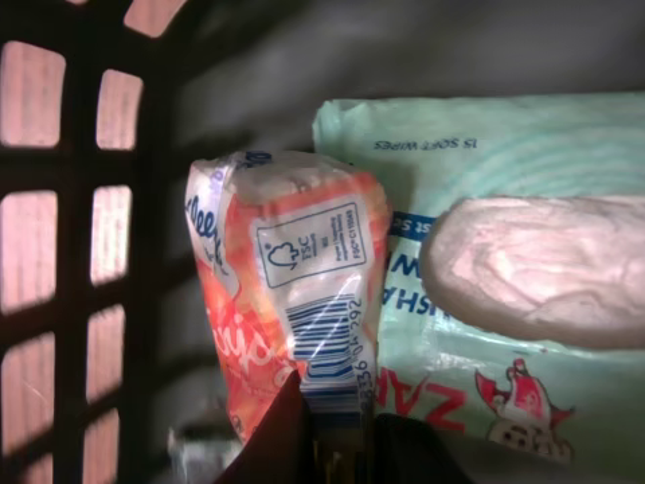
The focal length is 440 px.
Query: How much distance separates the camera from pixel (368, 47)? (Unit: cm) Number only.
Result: 11.5
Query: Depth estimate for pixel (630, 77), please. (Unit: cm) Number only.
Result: 10.3
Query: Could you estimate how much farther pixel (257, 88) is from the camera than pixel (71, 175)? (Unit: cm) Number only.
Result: 2.2
